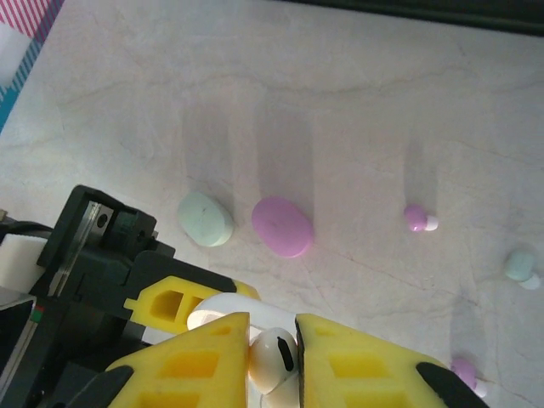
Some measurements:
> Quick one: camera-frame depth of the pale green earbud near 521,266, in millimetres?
Somewhere near 232 millimetres.
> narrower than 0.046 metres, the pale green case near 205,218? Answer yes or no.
No.
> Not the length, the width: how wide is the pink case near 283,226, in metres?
About 0.041 metres, judging by the image.
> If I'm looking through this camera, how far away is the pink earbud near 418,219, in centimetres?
It's 25.9 centimetres away.
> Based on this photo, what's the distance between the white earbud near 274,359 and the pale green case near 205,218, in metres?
The distance is about 0.240 metres.
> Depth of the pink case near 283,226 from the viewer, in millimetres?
Its depth is about 286 millimetres.
